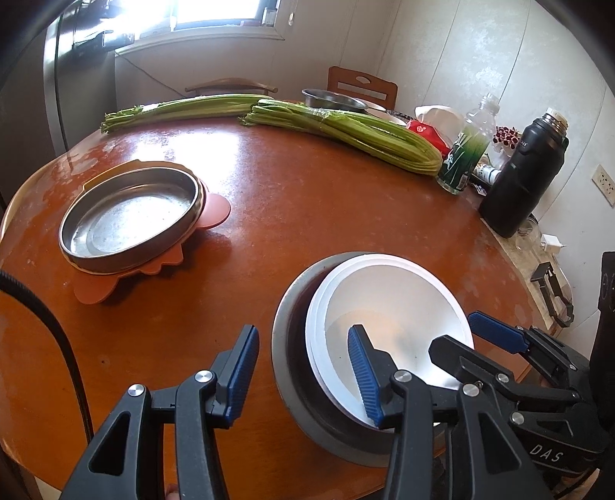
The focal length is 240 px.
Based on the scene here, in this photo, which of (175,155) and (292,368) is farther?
(175,155)

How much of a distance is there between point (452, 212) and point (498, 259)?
11.7 centimetres

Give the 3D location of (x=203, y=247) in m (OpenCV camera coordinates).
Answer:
(-0.094, -0.003, 0.202)

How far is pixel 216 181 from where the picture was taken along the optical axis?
0.274m

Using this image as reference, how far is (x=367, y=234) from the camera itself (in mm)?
260

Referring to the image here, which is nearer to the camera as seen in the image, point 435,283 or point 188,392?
point 188,392

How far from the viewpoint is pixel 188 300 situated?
0.165 metres

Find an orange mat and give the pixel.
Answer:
[215,206]

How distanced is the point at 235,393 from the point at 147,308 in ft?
0.417

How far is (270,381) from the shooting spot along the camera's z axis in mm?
139

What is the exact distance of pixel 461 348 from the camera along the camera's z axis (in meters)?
0.100

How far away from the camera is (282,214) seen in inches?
9.97

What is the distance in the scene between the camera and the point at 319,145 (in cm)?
40.5

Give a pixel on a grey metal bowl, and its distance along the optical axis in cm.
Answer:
(287,363), 10.6 cm

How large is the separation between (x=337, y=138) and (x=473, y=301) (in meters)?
0.360

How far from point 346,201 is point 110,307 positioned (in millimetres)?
282

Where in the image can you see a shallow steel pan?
(130,220)

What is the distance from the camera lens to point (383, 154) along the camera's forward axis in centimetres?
40.5

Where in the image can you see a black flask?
(520, 181)

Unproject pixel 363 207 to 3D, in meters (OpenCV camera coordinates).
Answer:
(0.071, -0.055, 0.295)

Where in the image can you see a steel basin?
[333, 99]

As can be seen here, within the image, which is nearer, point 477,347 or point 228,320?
point 228,320

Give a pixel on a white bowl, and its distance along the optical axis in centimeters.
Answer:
(389, 305), 15.5 centimeters
